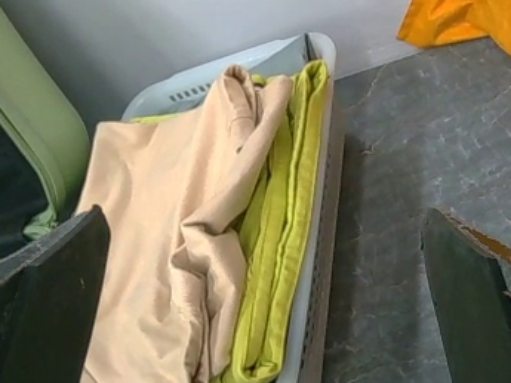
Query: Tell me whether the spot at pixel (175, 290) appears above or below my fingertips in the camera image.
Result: Below
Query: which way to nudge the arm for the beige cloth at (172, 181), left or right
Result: Left
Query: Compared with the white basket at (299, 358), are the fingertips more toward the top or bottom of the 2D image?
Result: Top
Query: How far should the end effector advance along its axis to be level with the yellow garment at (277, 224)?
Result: Around 0.144 m
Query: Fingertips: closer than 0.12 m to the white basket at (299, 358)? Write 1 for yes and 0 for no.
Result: 0
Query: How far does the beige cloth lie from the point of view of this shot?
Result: Around 0.504 m
